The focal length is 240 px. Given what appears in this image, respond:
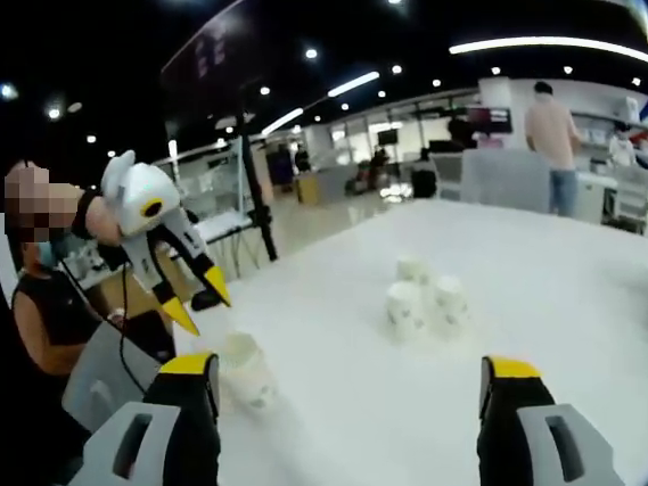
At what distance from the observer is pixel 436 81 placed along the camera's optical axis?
4.032 metres

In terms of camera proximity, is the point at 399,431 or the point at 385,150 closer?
the point at 399,431

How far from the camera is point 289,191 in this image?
5.644 metres

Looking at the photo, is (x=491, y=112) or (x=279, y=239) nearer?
(x=491, y=112)

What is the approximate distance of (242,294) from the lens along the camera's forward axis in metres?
0.596

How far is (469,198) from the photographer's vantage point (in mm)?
1013

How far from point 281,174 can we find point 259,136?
1.108 metres

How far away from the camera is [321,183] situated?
204.73 inches

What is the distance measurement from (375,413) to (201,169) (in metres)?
6.072

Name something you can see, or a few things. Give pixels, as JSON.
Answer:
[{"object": "white table", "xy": [563, 316]}]

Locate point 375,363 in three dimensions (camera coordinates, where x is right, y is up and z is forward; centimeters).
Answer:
(7.0, -17.1, 30.8)

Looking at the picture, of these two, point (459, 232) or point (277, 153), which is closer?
point (459, 232)

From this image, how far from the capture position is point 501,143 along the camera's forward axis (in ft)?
7.246

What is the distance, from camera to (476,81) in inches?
140.94

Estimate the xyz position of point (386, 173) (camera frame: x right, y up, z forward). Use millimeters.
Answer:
(1401, 1595, 5240)

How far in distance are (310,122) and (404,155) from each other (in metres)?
2.340

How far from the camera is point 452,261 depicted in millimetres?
528

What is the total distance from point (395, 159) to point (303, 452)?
554.0cm
